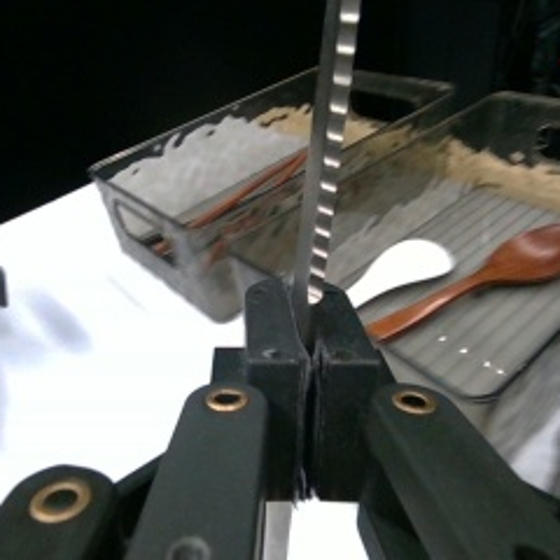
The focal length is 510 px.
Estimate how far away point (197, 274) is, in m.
0.323
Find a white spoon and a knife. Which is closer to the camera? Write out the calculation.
White spoon: pixel (397, 269), depth ≈ 32.9 cm
Knife: pixel (330, 150), depth ≈ 7.7 cm
Comparison: 7.7 < 32.9
Closer: knife
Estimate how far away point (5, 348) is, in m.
0.365
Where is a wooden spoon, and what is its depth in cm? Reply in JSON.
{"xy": [493, 274], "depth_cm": 31.1}
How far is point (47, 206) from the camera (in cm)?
53.8
